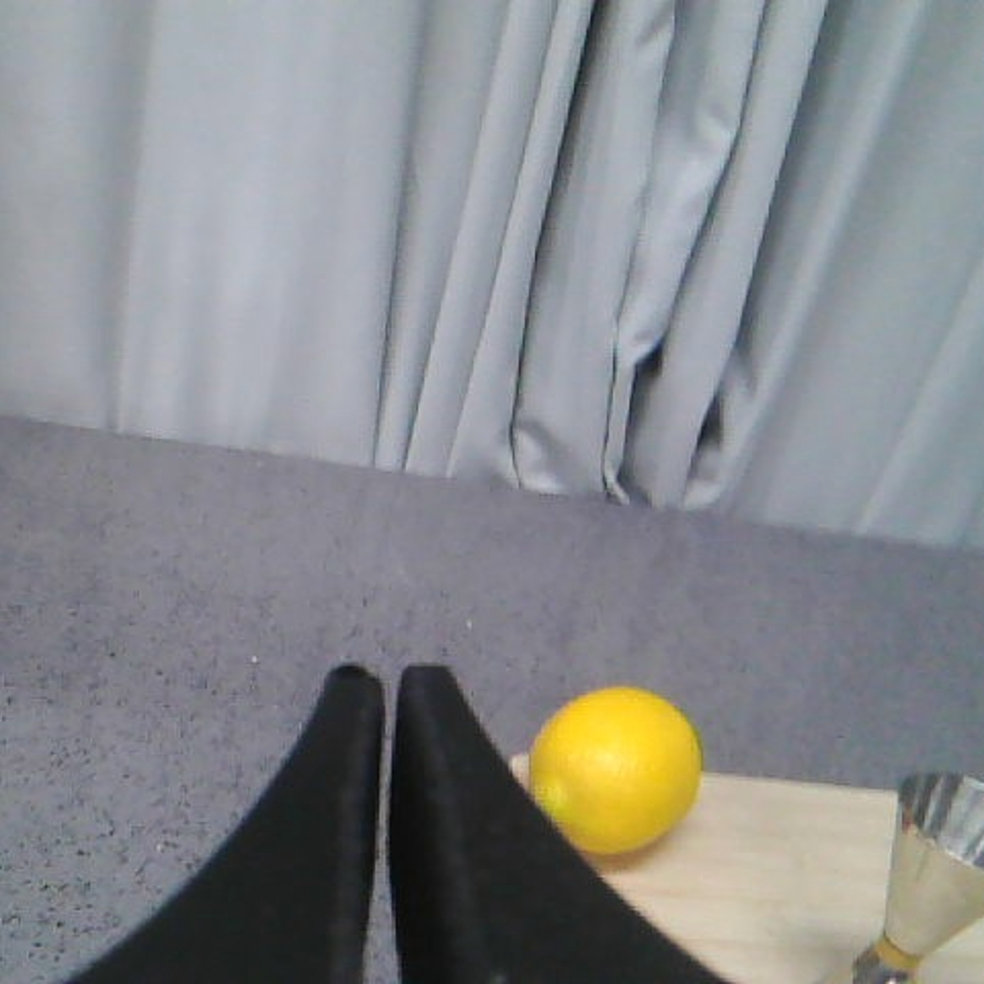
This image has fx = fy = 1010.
Which side of the gripper, left or right, faces away from the lemon located at (618, 757) in the camera image?
left
Which of the jigger located at (968, 849) or the lemon located at (618, 757) would a right-to-left scan of the image pass over first?
the jigger
Would you need to add to the jigger located at (968, 849)'s x-coordinate to reach the centre's x?
no
